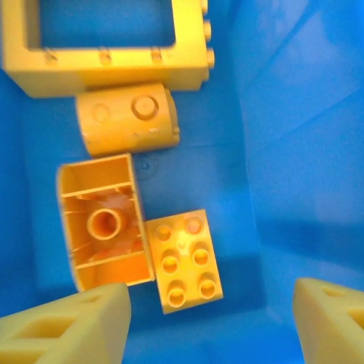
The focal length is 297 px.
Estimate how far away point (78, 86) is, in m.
0.157
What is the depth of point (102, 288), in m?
0.085
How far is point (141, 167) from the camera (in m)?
0.172
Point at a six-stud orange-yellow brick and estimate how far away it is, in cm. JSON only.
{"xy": [184, 261], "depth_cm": 15.0}
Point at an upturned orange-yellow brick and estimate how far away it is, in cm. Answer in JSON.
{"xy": [105, 224], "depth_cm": 13.1}
